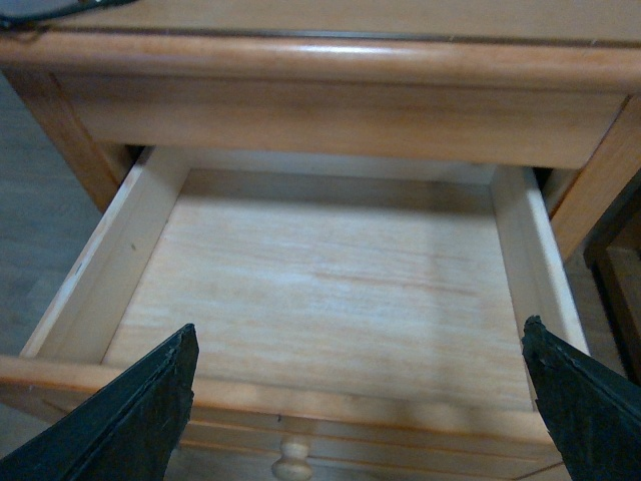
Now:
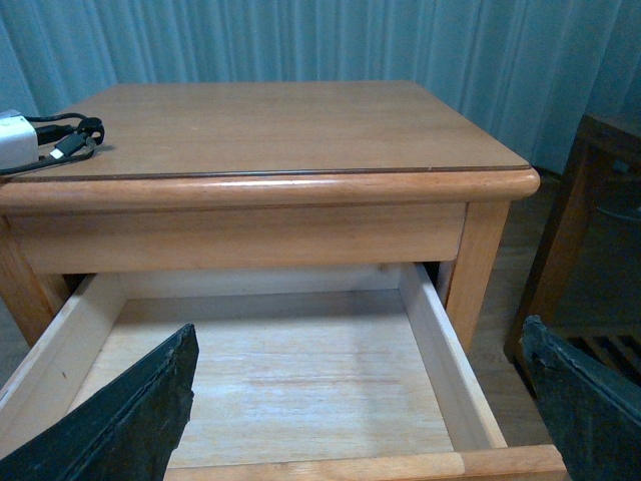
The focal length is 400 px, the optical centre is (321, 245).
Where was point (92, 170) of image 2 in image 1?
[141, 20]
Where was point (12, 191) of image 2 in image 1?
[52, 44]
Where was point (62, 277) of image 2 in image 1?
[123, 145]
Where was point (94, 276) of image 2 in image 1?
[155, 147]
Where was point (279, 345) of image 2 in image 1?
[349, 236]
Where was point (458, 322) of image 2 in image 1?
[560, 237]
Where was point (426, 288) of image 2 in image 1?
[531, 195]
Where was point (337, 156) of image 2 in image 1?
[455, 14]
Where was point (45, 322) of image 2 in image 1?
[111, 191]
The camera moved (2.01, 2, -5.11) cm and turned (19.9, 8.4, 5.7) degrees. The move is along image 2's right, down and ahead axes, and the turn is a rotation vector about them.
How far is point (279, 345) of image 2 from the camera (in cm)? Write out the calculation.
Match in image 1: (349, 236)
Lens distortion: small
Without the rotation = (349, 236) rotated by (-19.9, -8.4, -5.7) degrees = (296, 380)
Disparity in y = 380 - 345 = 35 px
Pixels from centre = 380 - 245 = 135 px
Depth = (focal length · move down - pixels from centre · move ahead) / disparity = (400 · 2 - 135 · (-5.11)) / 35 = (800 - (-689.85)) / 35 = 1489.85 / 35 = 42.6 cm
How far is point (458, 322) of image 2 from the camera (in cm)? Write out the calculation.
Match in image 1: (560, 237)
Lens distortion: small
Without the rotation = (560, 237) rotated by (-19.9, -8.4, -5.7) degrees = (499, 355)
Disparity in x = 499 - 458 = 41 px
Pixels from centre = 499 - 321 = 178 px
Depth = (focal length · move right - pixels from centre · move ahead) / disparity = (400 · 2.01 - 178 · (-5.11)) / 41 = (804 - (-909.58)) / 41 = 1713.58 / 41 = 41.8 cm
